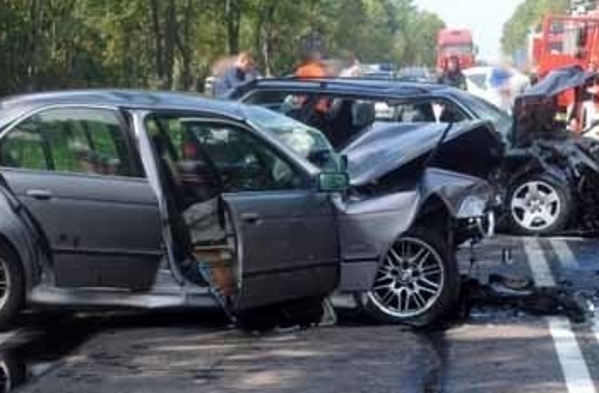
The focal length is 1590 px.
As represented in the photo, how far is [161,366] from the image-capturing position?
9.12 m

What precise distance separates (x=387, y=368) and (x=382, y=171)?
208 centimetres

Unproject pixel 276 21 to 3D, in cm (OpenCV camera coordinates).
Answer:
(-109, -831, 7590)

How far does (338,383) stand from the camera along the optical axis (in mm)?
8586

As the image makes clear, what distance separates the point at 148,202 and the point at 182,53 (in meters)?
50.7

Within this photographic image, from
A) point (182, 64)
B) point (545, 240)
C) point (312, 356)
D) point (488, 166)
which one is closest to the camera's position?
point (312, 356)

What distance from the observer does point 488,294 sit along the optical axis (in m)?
11.5

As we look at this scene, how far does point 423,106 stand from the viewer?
15762 mm

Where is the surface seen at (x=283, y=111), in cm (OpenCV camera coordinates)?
(-15, -80, 1511)

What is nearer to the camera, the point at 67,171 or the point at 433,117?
the point at 67,171

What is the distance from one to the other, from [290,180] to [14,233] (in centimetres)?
177

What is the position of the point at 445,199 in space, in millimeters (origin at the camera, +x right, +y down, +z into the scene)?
(980, 18, 10681)

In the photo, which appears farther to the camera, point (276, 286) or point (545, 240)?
point (545, 240)

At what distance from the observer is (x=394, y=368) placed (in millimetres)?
9055

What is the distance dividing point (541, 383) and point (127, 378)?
7.42ft

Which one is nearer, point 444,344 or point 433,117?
point 444,344

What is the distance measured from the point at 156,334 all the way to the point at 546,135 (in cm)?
733

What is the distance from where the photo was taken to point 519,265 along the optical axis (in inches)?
536

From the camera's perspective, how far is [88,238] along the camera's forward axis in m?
9.95

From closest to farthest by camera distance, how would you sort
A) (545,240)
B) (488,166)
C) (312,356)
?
(312,356)
(488,166)
(545,240)

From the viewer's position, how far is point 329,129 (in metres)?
15.3

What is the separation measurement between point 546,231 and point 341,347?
653cm

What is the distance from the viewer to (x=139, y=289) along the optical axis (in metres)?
10.0
